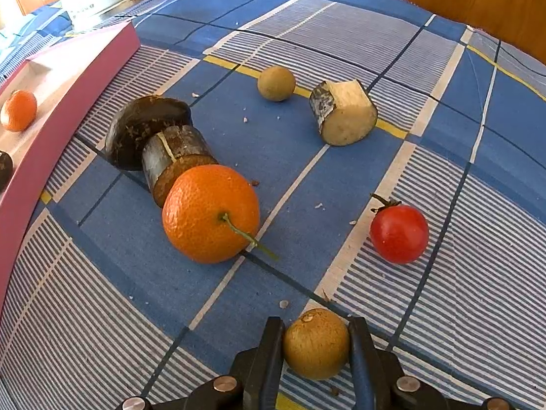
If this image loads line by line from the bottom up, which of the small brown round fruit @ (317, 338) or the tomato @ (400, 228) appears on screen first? the small brown round fruit
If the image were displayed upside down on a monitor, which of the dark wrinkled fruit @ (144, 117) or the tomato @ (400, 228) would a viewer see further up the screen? the tomato
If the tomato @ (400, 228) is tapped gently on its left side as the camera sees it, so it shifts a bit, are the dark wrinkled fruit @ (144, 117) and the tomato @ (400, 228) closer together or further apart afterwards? further apart
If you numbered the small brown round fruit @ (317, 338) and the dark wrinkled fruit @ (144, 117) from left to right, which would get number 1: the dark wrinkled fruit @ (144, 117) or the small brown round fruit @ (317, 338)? the dark wrinkled fruit
